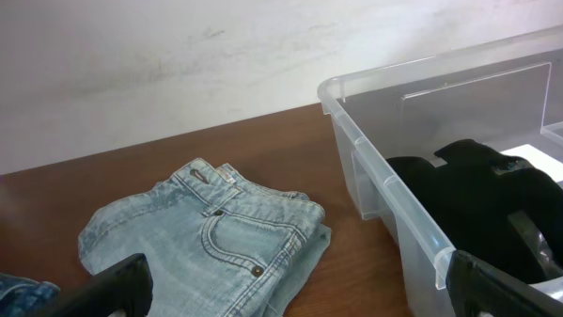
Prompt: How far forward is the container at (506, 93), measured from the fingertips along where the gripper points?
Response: 30.7 centimetres

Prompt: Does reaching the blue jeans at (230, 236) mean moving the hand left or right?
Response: Left

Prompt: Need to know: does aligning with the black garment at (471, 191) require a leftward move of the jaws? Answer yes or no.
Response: No

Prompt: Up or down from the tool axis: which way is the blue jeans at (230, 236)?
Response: Down

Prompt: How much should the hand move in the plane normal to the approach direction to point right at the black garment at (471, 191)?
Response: 14.2 centimetres to the right, 6.3 centimetres down

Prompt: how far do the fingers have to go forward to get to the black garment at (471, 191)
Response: 14.7 centimetres

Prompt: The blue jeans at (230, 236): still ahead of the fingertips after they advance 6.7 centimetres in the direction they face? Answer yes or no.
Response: Yes

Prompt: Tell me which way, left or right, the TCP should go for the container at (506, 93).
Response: Right

